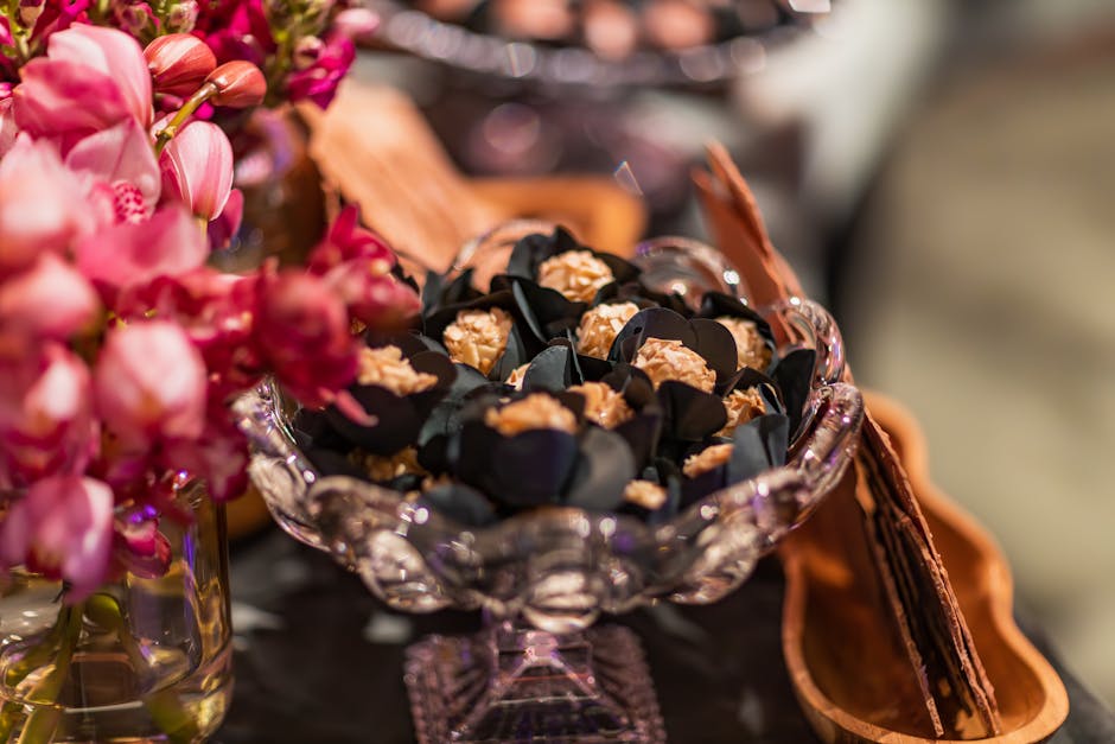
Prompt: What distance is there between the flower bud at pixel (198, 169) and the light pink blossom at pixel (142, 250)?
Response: Approx. 6.8 cm

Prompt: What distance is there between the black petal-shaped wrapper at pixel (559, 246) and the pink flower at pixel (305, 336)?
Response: Approx. 19.3 cm

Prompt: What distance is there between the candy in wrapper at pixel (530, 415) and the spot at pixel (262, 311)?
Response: Approx. 9.1 cm

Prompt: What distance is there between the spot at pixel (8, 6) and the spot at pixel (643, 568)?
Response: Approx. 26.8 cm

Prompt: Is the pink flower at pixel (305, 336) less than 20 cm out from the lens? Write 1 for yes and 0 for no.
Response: 0

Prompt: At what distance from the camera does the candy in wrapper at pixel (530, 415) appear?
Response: Approx. 54.0 cm

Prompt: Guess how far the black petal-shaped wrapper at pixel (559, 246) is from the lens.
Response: Approx. 67.1 cm

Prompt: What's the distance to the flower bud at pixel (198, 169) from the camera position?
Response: Approx. 54.9 cm

